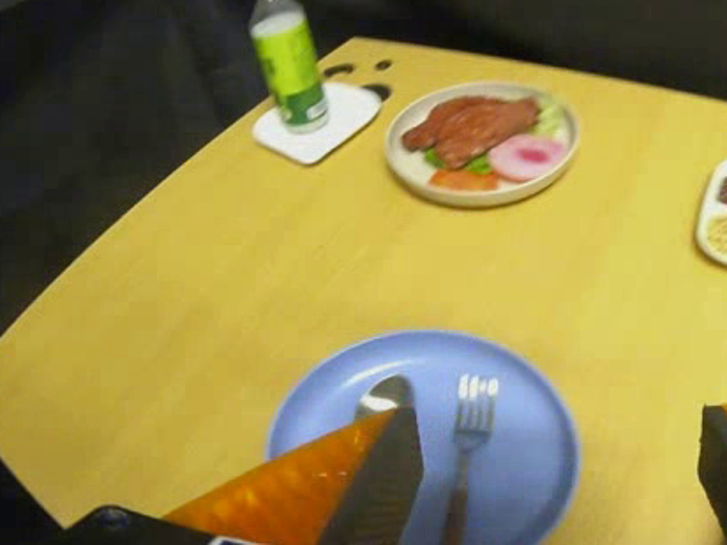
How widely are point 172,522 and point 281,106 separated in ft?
2.012

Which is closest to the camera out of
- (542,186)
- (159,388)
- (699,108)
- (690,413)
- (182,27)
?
(690,413)

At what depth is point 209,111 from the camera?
3.501 feet

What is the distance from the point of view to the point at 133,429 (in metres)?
0.420

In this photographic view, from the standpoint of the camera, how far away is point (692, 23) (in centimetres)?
51.3

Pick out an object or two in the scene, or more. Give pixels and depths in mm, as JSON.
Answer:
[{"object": "green-labelled bottle", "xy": [284, 52], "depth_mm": 583}, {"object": "fork", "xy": [461, 485], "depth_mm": 329}, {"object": "blue plate", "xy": [519, 440], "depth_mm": 341}, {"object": "wooden table", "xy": [623, 316], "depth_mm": 392}]

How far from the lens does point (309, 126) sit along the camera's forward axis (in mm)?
656

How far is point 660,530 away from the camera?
27.4cm

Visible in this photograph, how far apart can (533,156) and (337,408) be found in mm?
333

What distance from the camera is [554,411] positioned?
34.1 cm

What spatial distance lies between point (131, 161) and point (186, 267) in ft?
1.841

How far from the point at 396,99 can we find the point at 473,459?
0.517 m

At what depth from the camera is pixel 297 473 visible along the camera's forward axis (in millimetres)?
125

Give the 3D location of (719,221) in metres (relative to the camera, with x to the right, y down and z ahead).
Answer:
(0.293, -0.044, 0.414)

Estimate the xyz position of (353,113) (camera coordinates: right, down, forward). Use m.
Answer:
(-0.018, -0.213, 0.670)

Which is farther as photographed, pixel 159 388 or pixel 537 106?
pixel 537 106

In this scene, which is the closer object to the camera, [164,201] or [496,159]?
[496,159]

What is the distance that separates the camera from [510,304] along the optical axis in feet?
1.403
